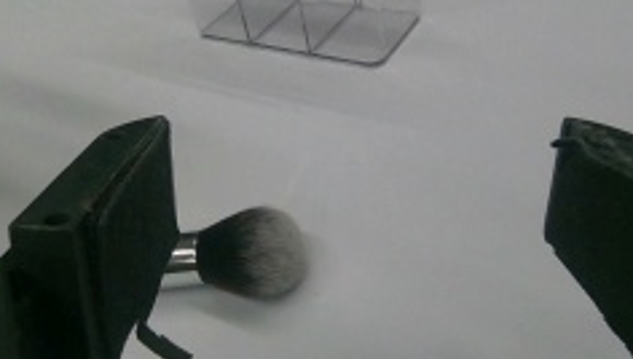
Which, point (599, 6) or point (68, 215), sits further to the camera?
point (599, 6)

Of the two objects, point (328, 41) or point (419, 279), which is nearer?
point (419, 279)

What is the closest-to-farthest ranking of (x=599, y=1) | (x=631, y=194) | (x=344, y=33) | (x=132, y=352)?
(x=631, y=194), (x=132, y=352), (x=344, y=33), (x=599, y=1)

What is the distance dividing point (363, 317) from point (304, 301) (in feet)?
0.072

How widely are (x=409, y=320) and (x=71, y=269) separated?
143 mm

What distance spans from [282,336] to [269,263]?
0.98 inches

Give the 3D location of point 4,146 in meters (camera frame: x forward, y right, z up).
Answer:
(0.306, -0.165, 0.018)

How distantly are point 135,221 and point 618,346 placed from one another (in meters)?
0.156

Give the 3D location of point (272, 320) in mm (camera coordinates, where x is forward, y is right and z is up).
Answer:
(205, -15, -48)

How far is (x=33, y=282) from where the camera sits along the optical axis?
0.238 ft

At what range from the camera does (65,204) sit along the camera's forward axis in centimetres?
7.5

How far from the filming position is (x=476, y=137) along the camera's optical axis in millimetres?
254

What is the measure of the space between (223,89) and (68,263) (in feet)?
0.815

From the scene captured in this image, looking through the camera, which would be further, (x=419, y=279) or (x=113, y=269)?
(x=419, y=279)

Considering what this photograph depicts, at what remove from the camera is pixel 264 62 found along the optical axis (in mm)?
325

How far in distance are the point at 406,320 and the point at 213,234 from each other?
0.072m

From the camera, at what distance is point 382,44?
29.2 centimetres

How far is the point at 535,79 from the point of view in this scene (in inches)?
10.87

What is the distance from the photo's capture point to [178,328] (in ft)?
0.685

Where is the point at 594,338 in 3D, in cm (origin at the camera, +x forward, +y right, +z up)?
(18.1, 8.5, -4.9)

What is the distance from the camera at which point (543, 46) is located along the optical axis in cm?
29.4

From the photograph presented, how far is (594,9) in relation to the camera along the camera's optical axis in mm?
311

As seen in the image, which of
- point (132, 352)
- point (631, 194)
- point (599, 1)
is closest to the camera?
point (631, 194)
